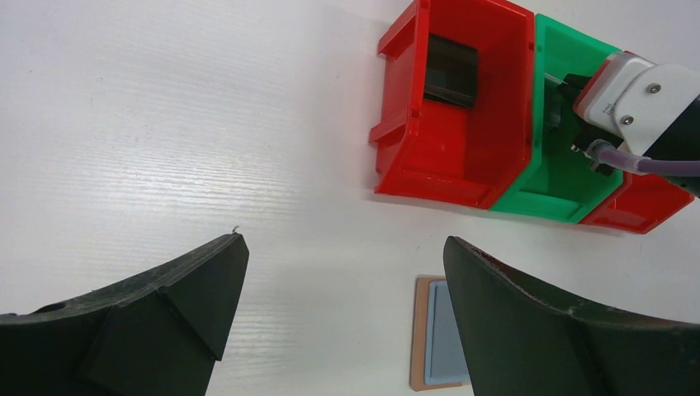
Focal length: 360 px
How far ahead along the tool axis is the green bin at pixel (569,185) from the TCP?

Roughly 183 millimetres

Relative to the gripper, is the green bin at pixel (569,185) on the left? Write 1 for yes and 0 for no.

0

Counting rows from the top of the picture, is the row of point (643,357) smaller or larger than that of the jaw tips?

Larger

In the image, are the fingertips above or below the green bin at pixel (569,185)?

Below

